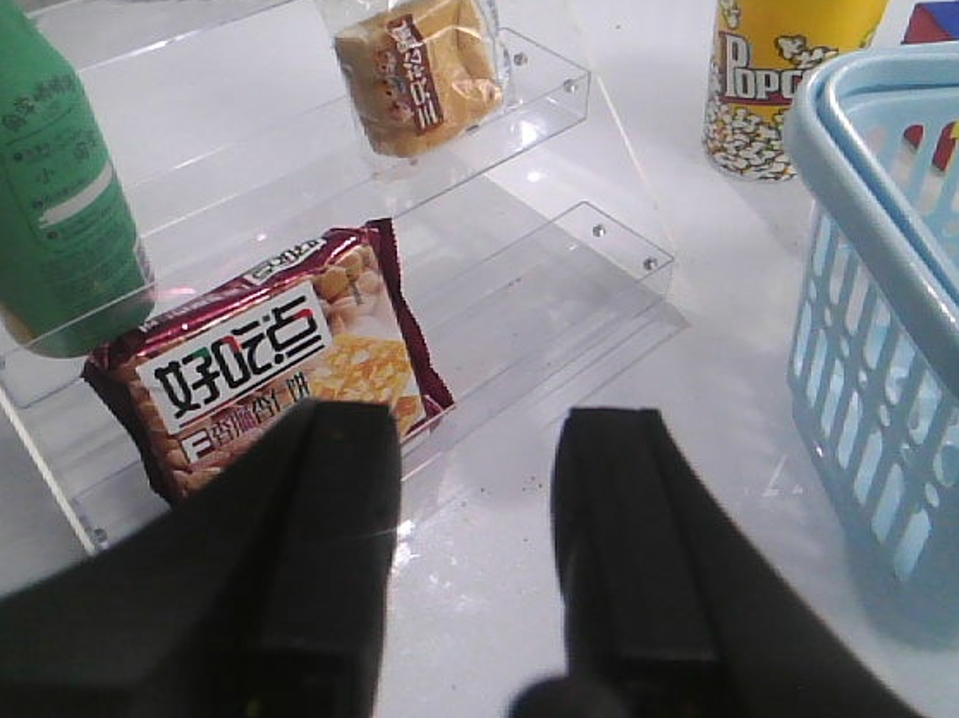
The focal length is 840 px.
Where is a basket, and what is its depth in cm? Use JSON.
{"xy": [906, 138], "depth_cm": 39.9}
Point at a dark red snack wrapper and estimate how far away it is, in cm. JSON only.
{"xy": [315, 323], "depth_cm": 37.9}
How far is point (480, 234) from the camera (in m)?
0.588
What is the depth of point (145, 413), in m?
0.345
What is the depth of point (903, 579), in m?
0.363
